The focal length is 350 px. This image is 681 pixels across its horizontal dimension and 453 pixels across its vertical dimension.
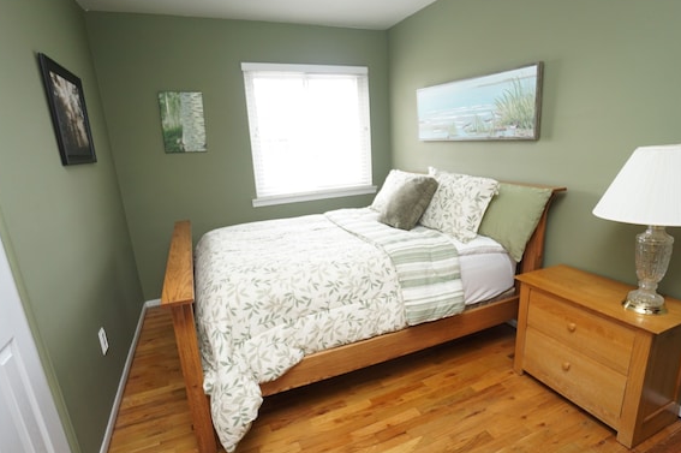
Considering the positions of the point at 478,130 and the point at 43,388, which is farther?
the point at 478,130

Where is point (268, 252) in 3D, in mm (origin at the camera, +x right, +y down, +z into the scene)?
(-439, 165, 2179)

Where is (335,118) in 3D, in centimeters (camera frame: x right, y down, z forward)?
(-4, -111, 369)

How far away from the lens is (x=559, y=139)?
216 cm

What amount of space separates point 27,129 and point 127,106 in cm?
163

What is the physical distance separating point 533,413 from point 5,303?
7.41 feet

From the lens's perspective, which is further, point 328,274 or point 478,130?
point 478,130

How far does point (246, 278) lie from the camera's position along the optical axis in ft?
5.82

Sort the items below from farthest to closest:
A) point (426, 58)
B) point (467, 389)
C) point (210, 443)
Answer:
point (426, 58) → point (467, 389) → point (210, 443)

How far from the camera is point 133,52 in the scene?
9.70 ft

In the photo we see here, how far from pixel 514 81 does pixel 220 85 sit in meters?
2.39

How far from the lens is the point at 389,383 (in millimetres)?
2062

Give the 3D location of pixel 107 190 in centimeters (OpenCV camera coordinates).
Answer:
(-173, -26, 268)

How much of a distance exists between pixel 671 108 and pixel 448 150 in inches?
62.4

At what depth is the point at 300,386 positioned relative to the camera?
1928 mm

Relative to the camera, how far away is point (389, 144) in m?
3.94

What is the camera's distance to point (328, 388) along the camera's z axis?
2.06m

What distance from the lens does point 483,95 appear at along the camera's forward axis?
2.59m

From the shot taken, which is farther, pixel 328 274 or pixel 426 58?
pixel 426 58

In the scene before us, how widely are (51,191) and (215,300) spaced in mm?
909

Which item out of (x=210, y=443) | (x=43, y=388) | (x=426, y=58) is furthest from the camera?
(x=426, y=58)

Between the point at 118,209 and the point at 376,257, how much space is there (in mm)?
2222

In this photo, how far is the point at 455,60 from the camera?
2876mm
